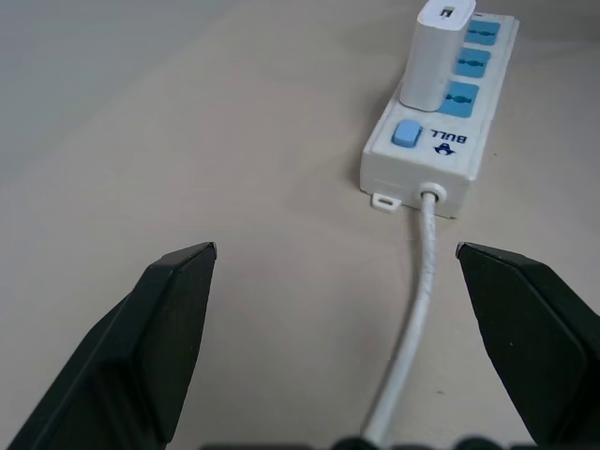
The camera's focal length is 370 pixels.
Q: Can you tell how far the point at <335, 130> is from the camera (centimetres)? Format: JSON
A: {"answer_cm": 24.9}
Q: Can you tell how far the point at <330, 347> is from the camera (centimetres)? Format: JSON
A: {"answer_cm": 16.3}
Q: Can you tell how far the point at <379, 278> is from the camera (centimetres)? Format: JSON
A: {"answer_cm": 18.2}
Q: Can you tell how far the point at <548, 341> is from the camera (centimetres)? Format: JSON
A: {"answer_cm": 6.7}
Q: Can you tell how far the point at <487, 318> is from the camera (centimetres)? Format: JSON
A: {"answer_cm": 8.9}
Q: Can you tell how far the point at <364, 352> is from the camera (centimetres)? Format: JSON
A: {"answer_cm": 16.0}
